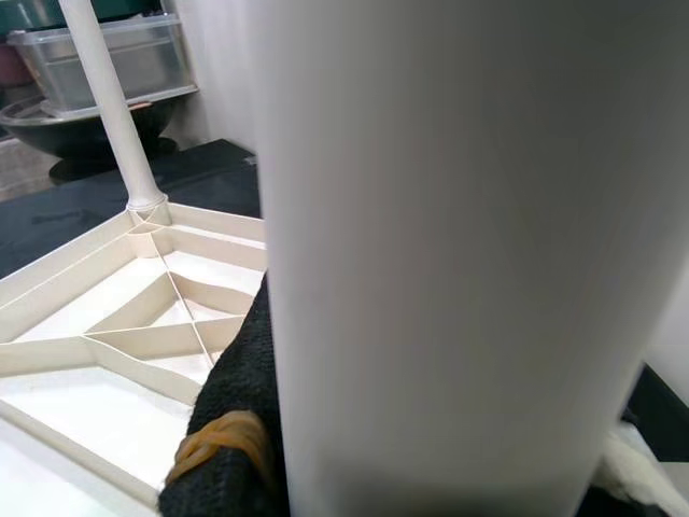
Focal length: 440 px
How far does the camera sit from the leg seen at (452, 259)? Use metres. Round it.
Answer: It's roughly 0.05 m from the lens.
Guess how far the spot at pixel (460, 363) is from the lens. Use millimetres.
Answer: Roughly 55 mm.
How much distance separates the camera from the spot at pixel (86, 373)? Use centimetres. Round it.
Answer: Somewhere near 38 cm.
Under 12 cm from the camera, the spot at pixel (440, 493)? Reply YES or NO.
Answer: YES.
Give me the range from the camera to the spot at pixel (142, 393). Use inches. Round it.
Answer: Roughly 14 in from the viewpoint.
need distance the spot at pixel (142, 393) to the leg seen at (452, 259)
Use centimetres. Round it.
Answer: Estimated: 37 cm.
